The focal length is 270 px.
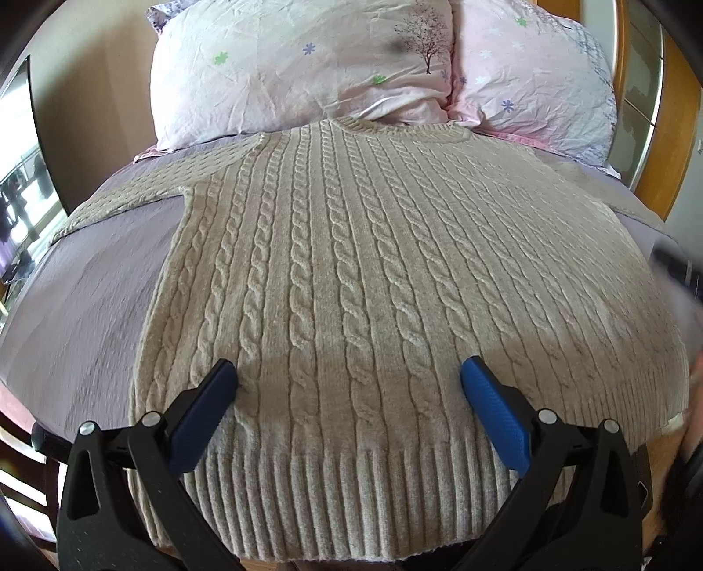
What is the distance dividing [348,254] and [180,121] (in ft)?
1.283

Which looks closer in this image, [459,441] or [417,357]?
[459,441]

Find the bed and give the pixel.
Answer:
(88,299)

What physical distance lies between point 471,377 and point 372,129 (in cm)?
33.1

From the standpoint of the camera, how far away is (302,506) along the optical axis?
73mm

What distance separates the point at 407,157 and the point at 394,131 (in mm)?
95

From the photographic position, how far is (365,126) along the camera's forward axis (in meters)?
0.322

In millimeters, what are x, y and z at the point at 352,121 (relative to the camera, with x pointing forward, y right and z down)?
(316, 4, -226)

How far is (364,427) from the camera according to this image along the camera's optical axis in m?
0.094

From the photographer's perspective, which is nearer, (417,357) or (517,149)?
(417,357)

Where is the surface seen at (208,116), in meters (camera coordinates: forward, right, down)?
(0.303, -0.212, -0.257)

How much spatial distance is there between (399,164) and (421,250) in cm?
12.4

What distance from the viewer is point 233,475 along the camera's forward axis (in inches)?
3.09

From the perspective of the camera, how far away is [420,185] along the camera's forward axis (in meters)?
0.212

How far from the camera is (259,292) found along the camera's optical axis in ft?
0.446

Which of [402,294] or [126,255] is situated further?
[126,255]

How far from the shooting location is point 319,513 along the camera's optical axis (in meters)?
0.072

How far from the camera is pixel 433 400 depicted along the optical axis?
0.100 m

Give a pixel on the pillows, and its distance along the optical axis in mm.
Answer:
[298,66], 271 mm
